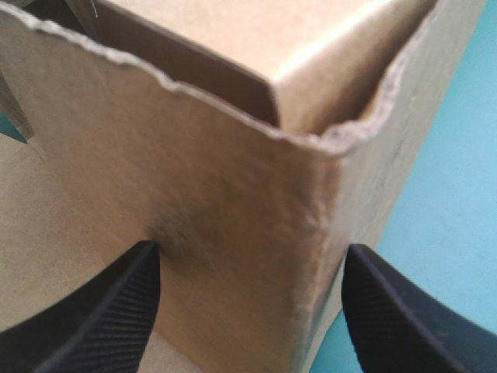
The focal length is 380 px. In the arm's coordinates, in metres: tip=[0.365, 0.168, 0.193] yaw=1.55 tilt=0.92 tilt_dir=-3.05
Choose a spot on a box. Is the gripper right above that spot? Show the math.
Box: pixel (254, 206)
Where the gripper would land: (251, 269)
Gap right in the image ≈ 0.007 m
Gap up in the image ≈ -0.003 m
Image right, in the arm's axes = (cos(yaw), sin(yaw)) = (cos(1.55), sin(1.55)) = (0.021, 1.000)
Image up, in the arm's axes = (-sin(yaw), cos(yaw)) = (-1.000, 0.021)
Move = gap right * image right + gap up * image up = 0.007 * (0.021, 1.000) + (-0.003) * (-1.000, 0.021) = (0.003, 0.007) m
Goal = tip + move = (0.365, 0.168) + (0.003, 0.007) = (0.368, 0.175) m
Length of the move = sqrt(0.003^2 + 0.007^2) = 0.008 m
Lined up (within 0.02 m)? 0.008 < 0.02, so yes
